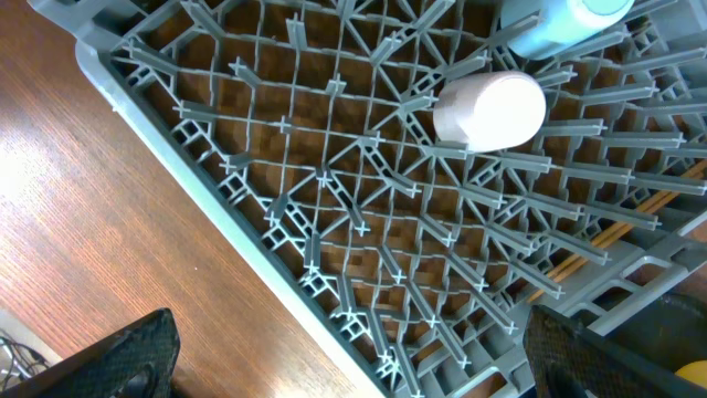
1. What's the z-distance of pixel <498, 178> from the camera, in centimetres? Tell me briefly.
Depth: 38.0cm.
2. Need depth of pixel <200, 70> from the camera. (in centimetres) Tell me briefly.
It's 32.9cm away.
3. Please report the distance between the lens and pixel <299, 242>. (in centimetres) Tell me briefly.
Close to 37.2cm.
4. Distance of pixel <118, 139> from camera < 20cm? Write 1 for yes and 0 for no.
0
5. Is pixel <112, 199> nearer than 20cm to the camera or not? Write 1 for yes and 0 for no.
0
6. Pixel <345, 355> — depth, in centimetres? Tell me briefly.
Roughly 38.4cm.
